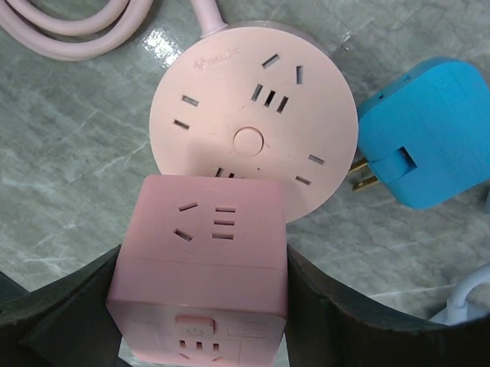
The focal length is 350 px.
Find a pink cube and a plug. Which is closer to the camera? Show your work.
Pink cube: pixel (196, 254), depth ≈ 11.7 cm
Plug: pixel (429, 131), depth ≈ 16.1 cm
Compare the depths: 11.7 < 16.1
Closer: pink cube
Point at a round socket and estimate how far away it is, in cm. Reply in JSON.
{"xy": [253, 105], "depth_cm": 15.7}
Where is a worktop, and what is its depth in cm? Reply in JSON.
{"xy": [17, 175], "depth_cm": 24.0}
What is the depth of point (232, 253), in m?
0.12
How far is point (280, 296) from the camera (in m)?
0.11
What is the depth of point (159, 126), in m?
0.17
